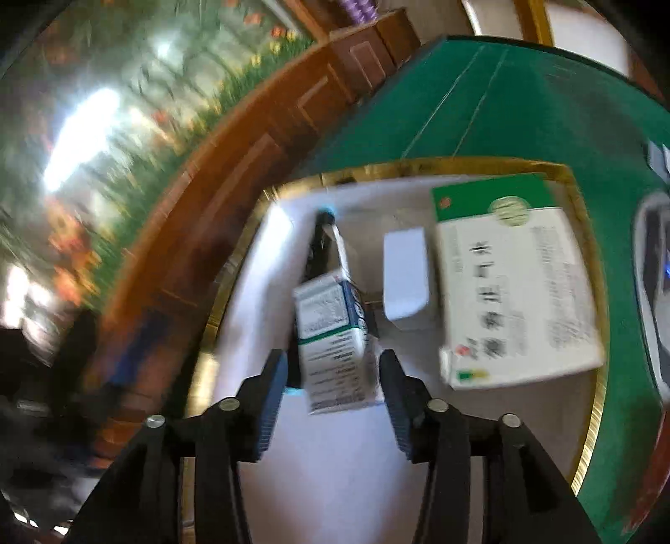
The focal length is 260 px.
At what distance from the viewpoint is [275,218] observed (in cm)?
21.7

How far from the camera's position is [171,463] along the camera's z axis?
0.164 feet

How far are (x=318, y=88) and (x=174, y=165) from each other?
0.688 metres

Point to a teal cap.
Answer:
(320, 242)

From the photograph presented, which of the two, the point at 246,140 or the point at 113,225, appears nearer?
the point at 113,225

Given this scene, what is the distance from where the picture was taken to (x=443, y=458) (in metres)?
0.051

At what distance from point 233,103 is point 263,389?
1.009 m

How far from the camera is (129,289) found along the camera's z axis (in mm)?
682

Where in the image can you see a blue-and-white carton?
[335,335]

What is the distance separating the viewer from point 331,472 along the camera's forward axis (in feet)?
0.409

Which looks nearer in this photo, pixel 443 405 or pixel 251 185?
pixel 443 405

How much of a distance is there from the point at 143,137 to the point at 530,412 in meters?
1.045

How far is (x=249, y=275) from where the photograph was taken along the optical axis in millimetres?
208

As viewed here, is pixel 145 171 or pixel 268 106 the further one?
pixel 268 106

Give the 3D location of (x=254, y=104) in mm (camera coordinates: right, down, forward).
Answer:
(-279, -673, 733)

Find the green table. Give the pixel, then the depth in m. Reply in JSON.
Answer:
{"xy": [503, 104], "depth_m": 0.154}

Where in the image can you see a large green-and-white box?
(515, 284)

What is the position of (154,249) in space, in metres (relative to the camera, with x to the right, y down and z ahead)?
(-0.596, -0.133, 0.717)

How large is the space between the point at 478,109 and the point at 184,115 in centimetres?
90.6

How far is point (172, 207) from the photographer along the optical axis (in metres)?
0.709

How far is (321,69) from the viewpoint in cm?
83.0

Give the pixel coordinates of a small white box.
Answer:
[406,275]
